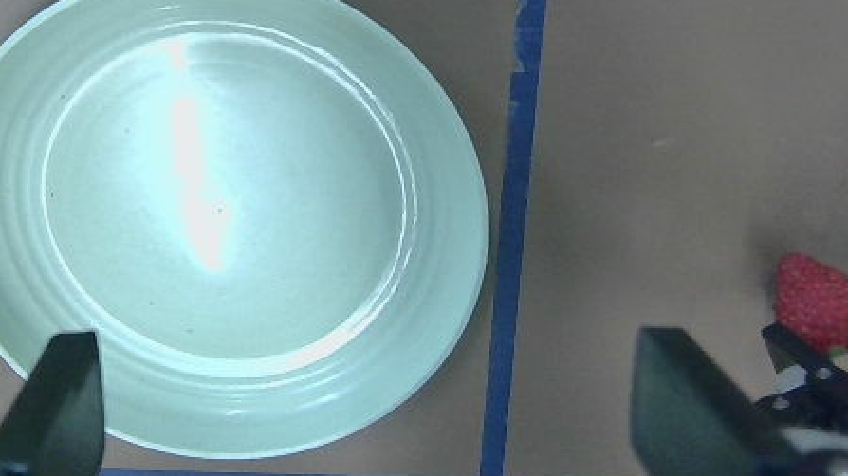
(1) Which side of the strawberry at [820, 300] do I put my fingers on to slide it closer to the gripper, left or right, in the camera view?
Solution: Right
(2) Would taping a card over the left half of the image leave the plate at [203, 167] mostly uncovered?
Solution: No
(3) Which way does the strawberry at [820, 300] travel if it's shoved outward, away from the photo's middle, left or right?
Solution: Right
